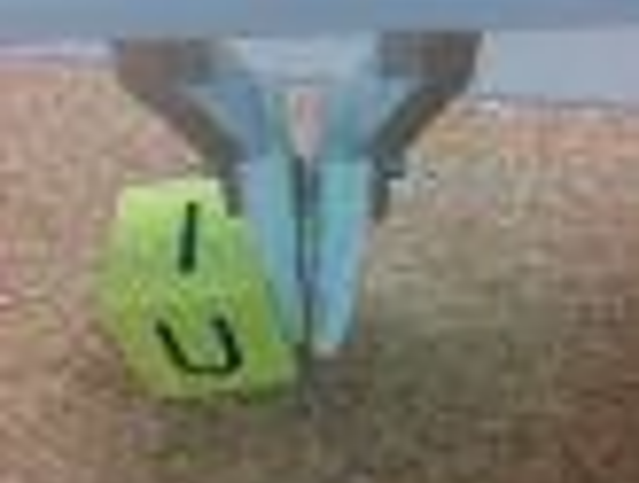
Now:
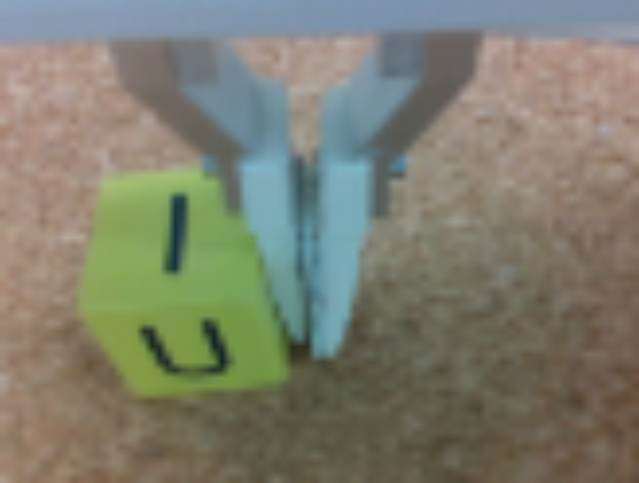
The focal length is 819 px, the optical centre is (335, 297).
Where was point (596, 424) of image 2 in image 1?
[317, 432]
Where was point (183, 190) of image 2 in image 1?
moved
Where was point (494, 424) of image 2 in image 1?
[227, 431]
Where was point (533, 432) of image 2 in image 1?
[260, 438]
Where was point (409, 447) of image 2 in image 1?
[144, 451]
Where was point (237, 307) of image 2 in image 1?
moved
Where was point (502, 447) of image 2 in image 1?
[229, 452]
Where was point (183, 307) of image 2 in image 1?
moved
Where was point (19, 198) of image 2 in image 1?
out of view
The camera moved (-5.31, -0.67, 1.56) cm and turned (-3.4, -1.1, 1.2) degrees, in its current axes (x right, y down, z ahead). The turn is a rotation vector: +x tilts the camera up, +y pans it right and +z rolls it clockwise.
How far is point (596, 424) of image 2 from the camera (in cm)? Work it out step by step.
In image 1: (317, 432)
Lens distortion: small
Corrected for the turn = (317, 432) rotated by (3.4, 1.1, -1.2) degrees = (335, 383)
Shift in x = 335 - 596 = -261 px
Pixels from centre = 335 - 335 = 0 px
Depth = (focal length * move right - pixels from centre * move ahead) / shift = (819 * (-5.31) - 0 * 1.56) / (-261) = (-4348.89 - 0) / (-261) = -4348.89 / (-261) = 16.7 cm
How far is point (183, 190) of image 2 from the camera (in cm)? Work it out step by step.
In image 1: it moved, so can't triangulate
Depth ≈ 18.0 cm
